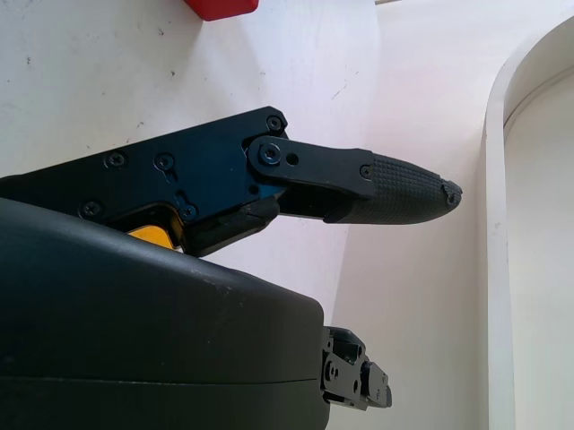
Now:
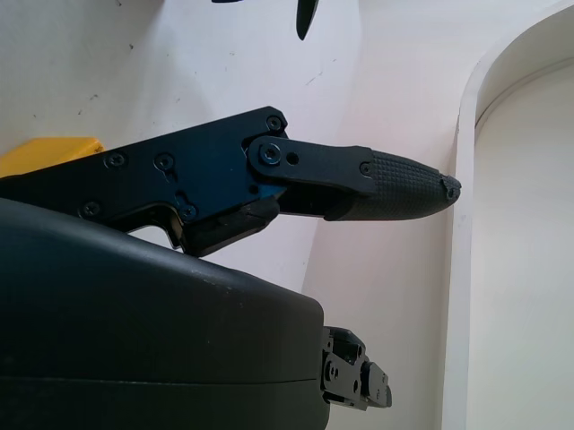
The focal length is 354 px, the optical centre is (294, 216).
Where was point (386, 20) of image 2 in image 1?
[404, 28]
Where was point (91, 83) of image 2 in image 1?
[138, 109]
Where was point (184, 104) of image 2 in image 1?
hidden
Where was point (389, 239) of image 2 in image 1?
[419, 248]
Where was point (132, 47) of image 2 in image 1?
[173, 73]
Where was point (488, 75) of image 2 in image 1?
[514, 78]
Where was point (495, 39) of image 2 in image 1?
[518, 41]
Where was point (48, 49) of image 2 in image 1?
[101, 80]
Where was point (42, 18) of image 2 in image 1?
[96, 51]
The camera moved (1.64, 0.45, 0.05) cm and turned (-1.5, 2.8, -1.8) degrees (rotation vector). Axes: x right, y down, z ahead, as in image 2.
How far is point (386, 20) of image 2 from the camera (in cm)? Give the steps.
Match in image 1: (404, 28)
Lens distortion: small
Corrected for the turn = (404, 28) rotated by (1.5, -2.8, 1.8) degrees = (393, 22)
Disparity in x = 393 - 386 = 7 px, too small to triangulate
Depth ~ 78.7 cm
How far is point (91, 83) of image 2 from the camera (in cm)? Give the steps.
Match in image 1: (138, 109)
Lens distortion: small
Corrected for the turn = (138, 109) rotated by (1.5, -2.8, 1.8) degrees = (119, 91)
Disparity in x = 119 - 91 = 28 px
Pixels from centre = 119 - 294 = -175 px
Depth = (focal length * move right - pixels from centre * move ahead) / disparity = (354 * 1.64 - (-175) * 0.05) / 28 = (580.56 - (-8.75)) / 28 = 589.31 / 28 = 21.0 cm
